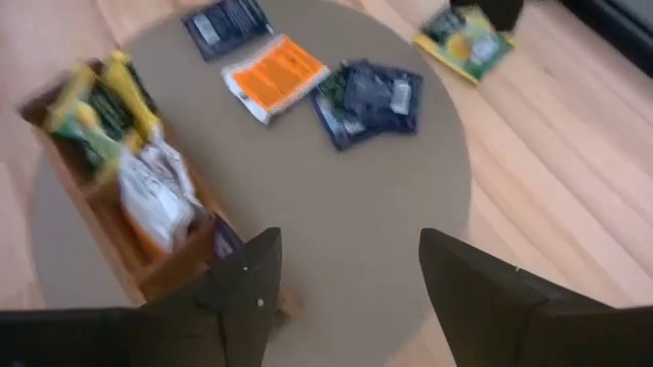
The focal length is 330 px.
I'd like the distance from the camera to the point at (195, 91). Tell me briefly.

Relative to the camera, the point at (195, 91) sits at a depth of 31.1 centimetres.

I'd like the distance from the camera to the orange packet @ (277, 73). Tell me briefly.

Relative to the camera, the orange packet @ (277, 73) sits at a depth of 30.6 centimetres.

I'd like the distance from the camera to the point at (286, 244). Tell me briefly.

Relative to the camera, the point at (286, 244) sits at a depth of 26.1 centimetres.

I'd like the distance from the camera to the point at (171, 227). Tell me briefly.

Relative to the camera, the point at (171, 227) sits at a depth of 20.9 centimetres.

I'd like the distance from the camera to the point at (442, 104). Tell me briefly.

Relative to the camera, the point at (442, 104) sits at a depth of 29.1 centimetres.

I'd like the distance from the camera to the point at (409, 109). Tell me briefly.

Relative to the camera, the point at (409, 109) sits at a depth of 28.2 centimetres.

